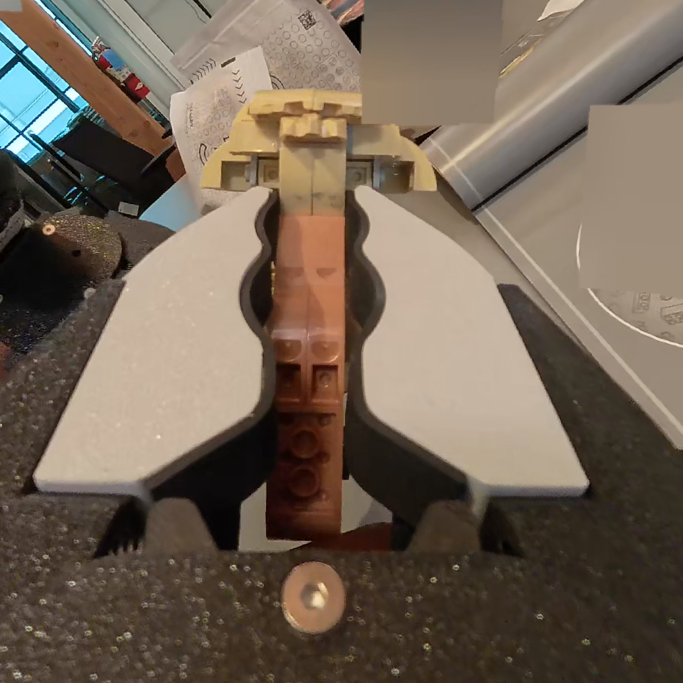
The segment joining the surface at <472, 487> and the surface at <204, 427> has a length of 34mm.
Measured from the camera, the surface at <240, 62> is 389mm away.
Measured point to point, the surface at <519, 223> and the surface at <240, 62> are 284mm apart.
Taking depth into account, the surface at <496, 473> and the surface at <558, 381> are 19mm apart.
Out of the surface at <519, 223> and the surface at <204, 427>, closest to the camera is the surface at <204, 427>.
